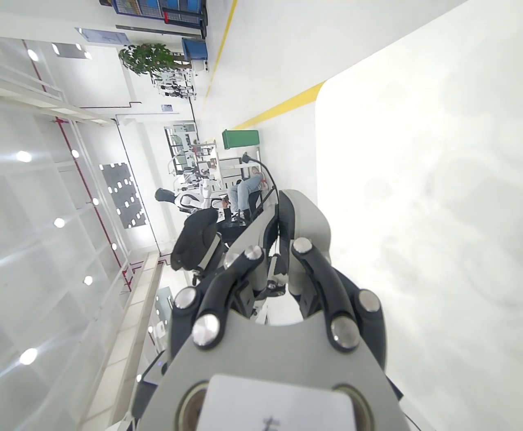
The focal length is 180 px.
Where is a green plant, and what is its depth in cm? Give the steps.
Pixel: (144, 58)
Endpoints: (122, 61), (172, 55)
Apparent size = √((172 - 122)² + (61 - 55)²) = 50 px
Physical size ≈ 102.1 cm
Depth = focal length · physical size / apparent size = 180 · 102.1 / 50 = 367.6 cm
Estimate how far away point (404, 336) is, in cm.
32.1
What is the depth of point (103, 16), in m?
3.140
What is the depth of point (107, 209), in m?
5.993
